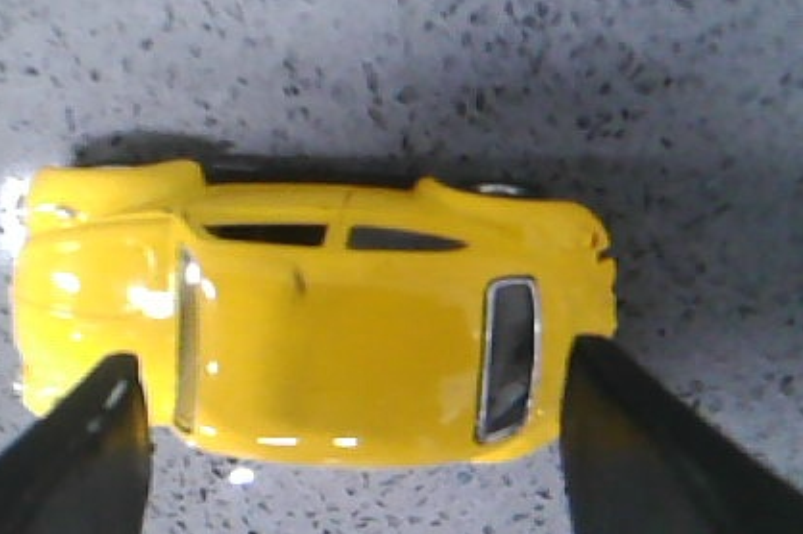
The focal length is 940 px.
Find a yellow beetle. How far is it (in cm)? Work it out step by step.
Pixel: (308, 323)
Opposite edges: (302, 462), (322, 184)
Size in the image = sqrt((322 - 302)^2 + (462 - 184)^2) = 279 px
Physical size ≈ 4.4 cm
Depth = focal length * physical size / size in the image = 940 * 4.4 / 279 = 14.8 cm
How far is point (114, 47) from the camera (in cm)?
17.1
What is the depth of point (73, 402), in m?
0.098
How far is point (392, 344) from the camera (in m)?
0.139
